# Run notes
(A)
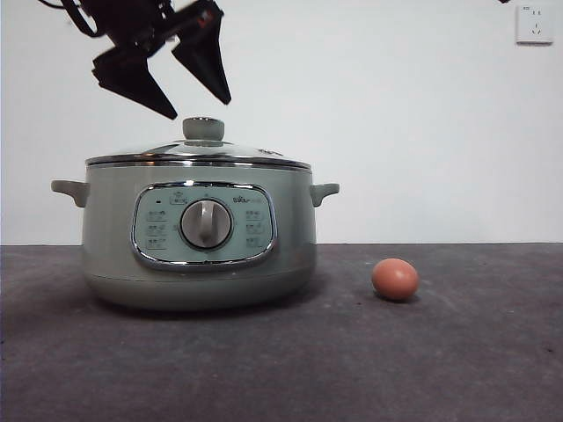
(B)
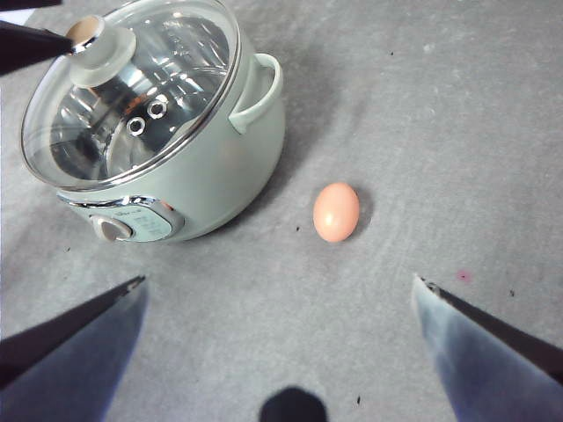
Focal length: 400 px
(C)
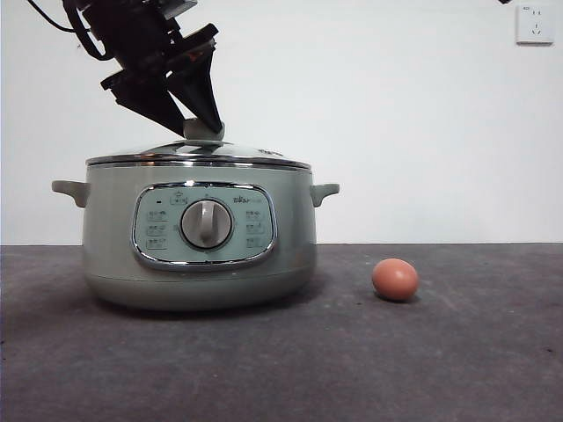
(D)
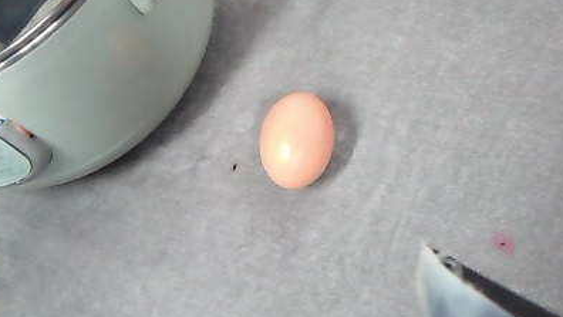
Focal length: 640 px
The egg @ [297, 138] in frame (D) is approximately 1.7 inches in width.
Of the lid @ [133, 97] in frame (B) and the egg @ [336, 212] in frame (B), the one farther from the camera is the lid.
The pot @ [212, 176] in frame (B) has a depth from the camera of 13.7 inches.
